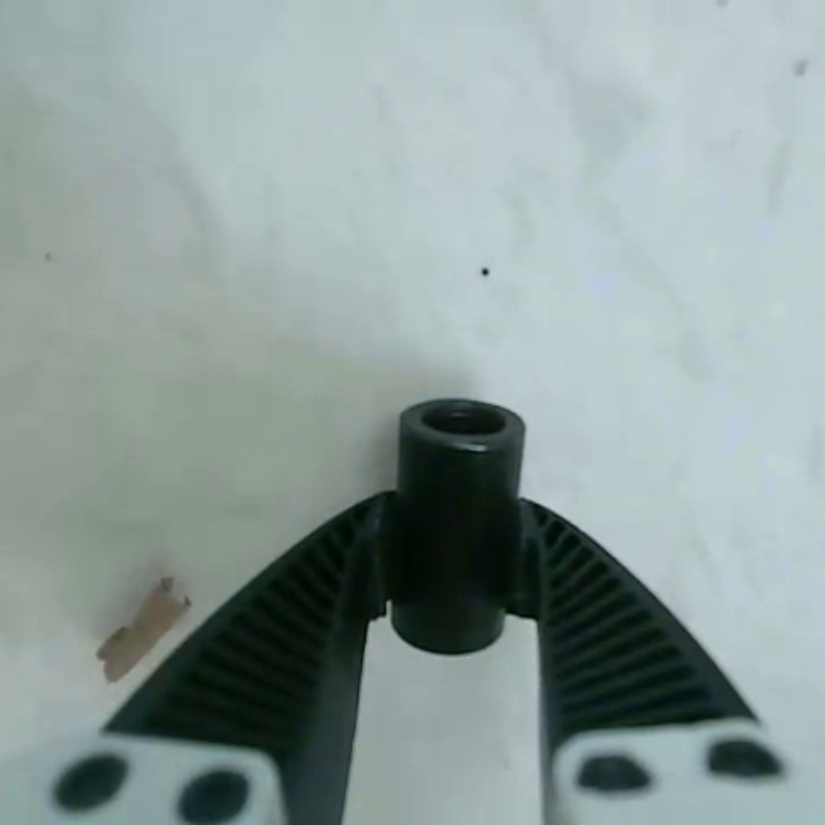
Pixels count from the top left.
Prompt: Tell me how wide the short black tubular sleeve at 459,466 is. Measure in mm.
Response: 20 mm

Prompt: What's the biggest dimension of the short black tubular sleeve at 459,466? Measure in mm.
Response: 40 mm

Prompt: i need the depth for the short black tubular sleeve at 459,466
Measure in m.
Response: 0.109 m

